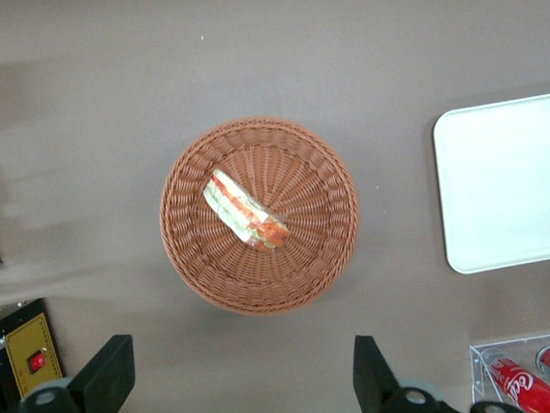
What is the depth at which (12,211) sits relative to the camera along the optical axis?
1.966ft

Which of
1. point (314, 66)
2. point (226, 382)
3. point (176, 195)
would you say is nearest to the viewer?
point (176, 195)

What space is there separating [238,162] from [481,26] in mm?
430

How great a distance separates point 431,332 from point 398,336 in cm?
5.7

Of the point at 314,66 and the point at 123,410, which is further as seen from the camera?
the point at 123,410

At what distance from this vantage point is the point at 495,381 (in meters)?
0.584

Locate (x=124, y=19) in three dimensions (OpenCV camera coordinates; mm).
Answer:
(-228, -282, 578)

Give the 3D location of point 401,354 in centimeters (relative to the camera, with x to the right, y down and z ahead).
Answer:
(21.7, 25.4, 63.4)

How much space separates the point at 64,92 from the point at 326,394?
2.144 ft

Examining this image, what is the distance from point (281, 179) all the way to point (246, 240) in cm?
14.7

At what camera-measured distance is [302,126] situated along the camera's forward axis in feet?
1.784

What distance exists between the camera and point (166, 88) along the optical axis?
58.7 cm

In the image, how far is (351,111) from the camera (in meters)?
0.596

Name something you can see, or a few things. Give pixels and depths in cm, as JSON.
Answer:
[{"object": "cream tray", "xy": [519, 182], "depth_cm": 60.8}, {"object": "round wicker basket", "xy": [301, 266], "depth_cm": 59.8}, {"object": "sandwich", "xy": [245, 211], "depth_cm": 50.0}]

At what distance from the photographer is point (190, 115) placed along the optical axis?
592mm

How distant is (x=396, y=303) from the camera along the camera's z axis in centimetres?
62.6

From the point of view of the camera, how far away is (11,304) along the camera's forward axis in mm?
597

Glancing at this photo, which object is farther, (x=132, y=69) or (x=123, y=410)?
(x=123, y=410)
